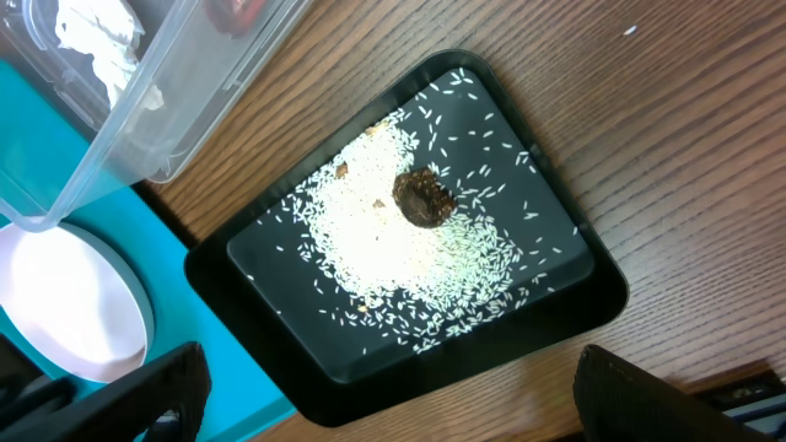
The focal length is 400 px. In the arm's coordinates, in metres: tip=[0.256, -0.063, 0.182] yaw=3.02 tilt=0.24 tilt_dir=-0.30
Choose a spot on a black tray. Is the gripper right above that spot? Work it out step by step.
Black tray: at (342, 382)
Going straight down, the gripper lands at: (457, 168)
Error right in the image ≈ -0.090 m
Error up in the image ≈ -0.204 m
Image right, in the arm's axes = (cos(yaw), sin(yaw)) = (cos(3.02), sin(3.02)) = (-0.993, 0.121)
Image up, in the arm's axes = (-sin(yaw), cos(yaw)) = (-0.121, -0.993)
Move = error right · image right + error up · image up = -0.090 · (-0.993, 0.121) + (-0.204) · (-0.121, -0.993) = (0.114, 0.192) m
Target = tip + move = (0.256, -0.063) + (0.114, 0.192) = (0.370, 0.129) m
Distance to move = √(0.114² + 0.192²) = 0.223 m
Lined up (within 0.02 m)? 0.223 ≥ 0.02, so no
